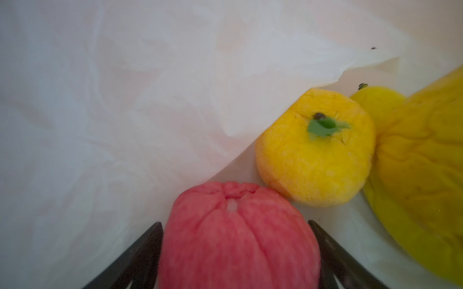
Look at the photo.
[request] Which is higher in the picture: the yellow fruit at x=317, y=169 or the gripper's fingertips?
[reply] the yellow fruit at x=317, y=169
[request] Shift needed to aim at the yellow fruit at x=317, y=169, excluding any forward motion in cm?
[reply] right: 4.8 centimetres, then up: 3.2 centimetres
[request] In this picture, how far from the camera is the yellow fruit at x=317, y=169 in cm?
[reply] 9.0 centimetres
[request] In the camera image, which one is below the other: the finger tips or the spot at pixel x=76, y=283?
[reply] the spot at pixel x=76, y=283
